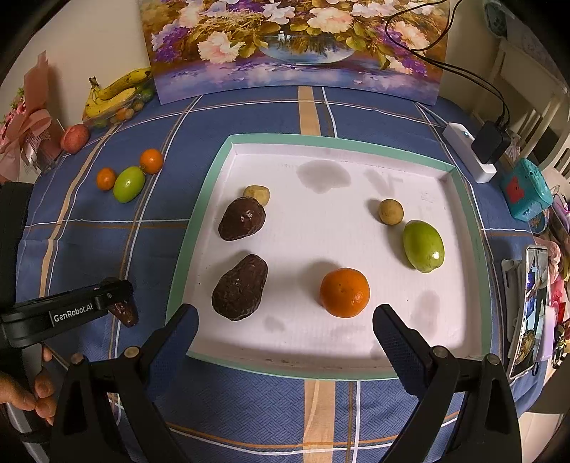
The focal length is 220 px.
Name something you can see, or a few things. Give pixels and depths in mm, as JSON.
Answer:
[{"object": "white tray", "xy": [355, 228], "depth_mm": 204}]

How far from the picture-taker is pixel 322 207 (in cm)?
21.5

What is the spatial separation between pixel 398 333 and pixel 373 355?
0.101 m

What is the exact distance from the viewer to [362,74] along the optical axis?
29.7 cm

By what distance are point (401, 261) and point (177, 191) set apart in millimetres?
258

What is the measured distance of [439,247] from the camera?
15.7 cm

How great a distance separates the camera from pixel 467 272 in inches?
6.98

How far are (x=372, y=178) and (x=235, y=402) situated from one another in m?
0.266

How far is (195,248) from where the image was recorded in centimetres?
19.2

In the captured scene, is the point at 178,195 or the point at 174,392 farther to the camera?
the point at 178,195

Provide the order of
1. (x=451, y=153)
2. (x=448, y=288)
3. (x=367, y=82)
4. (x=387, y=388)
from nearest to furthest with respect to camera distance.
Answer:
(x=387, y=388), (x=448, y=288), (x=451, y=153), (x=367, y=82)

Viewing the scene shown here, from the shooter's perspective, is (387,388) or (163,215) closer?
(387,388)

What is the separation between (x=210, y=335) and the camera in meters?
0.169

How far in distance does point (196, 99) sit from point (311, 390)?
19.09 inches

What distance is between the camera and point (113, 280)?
16.5 cm

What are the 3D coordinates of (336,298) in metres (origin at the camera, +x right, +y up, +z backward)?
(0.038, -0.038, -0.150)

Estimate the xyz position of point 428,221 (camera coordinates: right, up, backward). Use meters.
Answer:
(0.161, 0.026, -0.205)

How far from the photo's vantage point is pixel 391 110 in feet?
0.970
